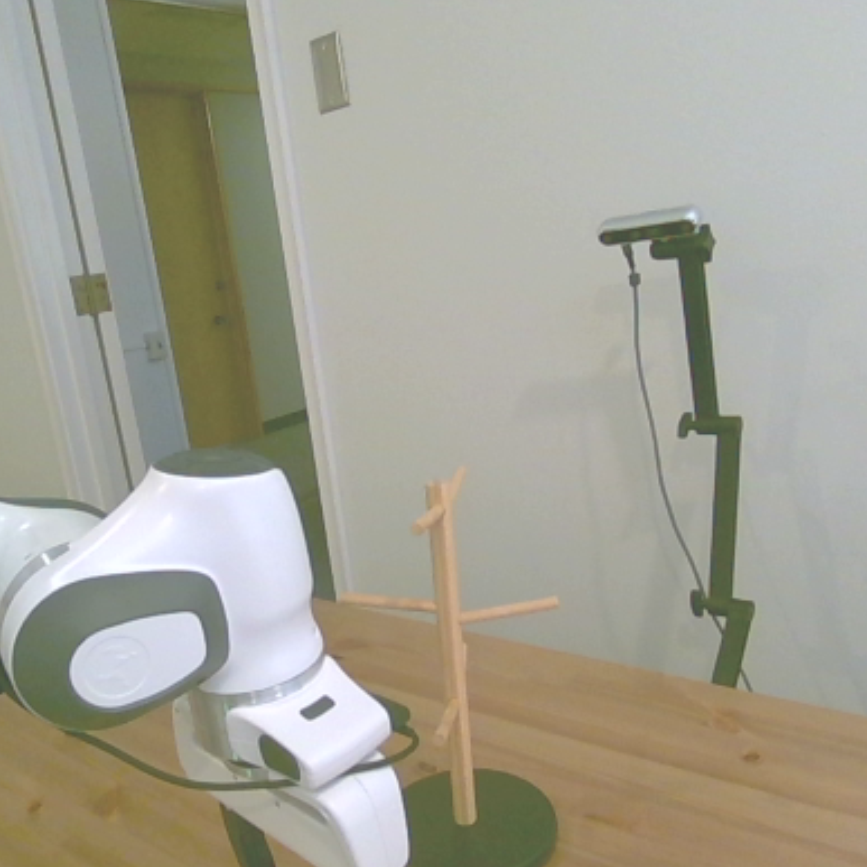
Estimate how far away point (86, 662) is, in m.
0.436
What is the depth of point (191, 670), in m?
0.462
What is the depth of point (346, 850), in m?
0.492
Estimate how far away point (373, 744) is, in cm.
50.0
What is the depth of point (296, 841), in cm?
54.0
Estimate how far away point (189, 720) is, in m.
0.600
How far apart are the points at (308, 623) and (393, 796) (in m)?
0.109
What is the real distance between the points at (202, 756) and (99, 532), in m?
0.210
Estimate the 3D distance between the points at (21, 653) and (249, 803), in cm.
20.6
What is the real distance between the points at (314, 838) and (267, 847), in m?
0.122
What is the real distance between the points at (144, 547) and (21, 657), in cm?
7.9
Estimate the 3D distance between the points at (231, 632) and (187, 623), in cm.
3.4
